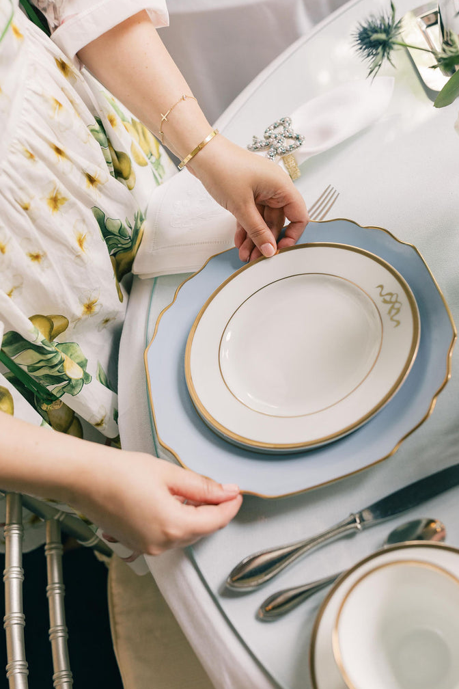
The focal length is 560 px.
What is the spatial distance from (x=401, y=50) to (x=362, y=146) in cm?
19

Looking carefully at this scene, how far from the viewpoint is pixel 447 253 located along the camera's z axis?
1.74 feet

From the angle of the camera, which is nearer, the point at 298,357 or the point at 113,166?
the point at 298,357

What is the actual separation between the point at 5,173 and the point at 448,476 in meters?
0.48

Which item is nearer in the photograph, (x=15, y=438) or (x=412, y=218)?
(x=15, y=438)

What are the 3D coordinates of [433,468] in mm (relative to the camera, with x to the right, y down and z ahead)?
(151, 92, 416)

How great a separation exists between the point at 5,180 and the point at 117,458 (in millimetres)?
299

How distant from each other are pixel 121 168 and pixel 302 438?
452 millimetres

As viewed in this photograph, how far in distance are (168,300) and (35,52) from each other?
296 millimetres

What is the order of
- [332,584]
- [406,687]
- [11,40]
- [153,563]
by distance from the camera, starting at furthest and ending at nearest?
[11,40] > [153,563] > [332,584] > [406,687]

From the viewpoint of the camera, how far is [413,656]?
332 millimetres

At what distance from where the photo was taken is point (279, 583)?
0.40m

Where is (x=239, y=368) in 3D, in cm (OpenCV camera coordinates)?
(1, 2, 50)

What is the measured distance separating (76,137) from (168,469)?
15.6 inches

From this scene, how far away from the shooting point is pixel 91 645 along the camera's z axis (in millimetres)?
1107

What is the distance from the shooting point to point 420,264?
0.49 metres

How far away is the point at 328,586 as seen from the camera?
1.26ft

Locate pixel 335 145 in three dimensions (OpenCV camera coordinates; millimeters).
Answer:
(128, -239, 682)

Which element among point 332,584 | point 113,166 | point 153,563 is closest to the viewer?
point 332,584

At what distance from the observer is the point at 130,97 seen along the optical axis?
672 millimetres

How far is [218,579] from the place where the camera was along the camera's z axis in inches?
16.3

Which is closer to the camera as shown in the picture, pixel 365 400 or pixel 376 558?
pixel 376 558

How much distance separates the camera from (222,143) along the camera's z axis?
622mm
